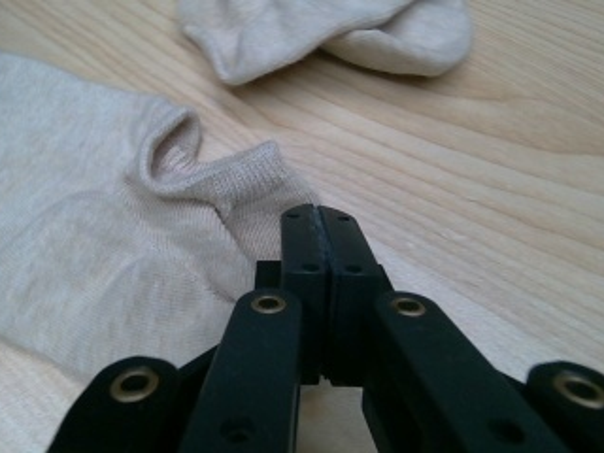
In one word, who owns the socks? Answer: Unknown
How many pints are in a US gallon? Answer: There are eight pints in a US gallon.
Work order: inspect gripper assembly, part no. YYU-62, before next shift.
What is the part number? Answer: The part number is YYU-62.
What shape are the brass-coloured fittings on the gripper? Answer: Round rings
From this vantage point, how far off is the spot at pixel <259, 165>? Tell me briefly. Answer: I'd say 101 millimeters.
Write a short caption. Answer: A black gripper with closed jaws reaches over beige socks on a light wood-grain surface.
